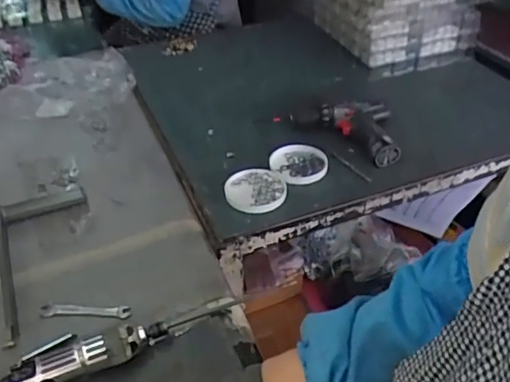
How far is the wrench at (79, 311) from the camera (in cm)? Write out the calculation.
Opposite edges: (39, 311), (131, 313)
Real size across the view ≈ 12.5 cm
Size in the image = √((131 − 39)² + (313 − 311)²) = 92 px
Focal length ≈ 520 px
Distance from the camera = focal length × real size / size in the image = 520 × 12.5 / 92 = 70.7 cm
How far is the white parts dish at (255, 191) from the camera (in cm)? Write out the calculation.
Opposite edges: (224, 191), (287, 191)
Real size across the view ≈ 10.7 cm
Size in the image = 287 − 224 = 63 px
Distance from the camera = focal length × real size / size in the image = 520 × 10.7 / 63 = 88.3 cm
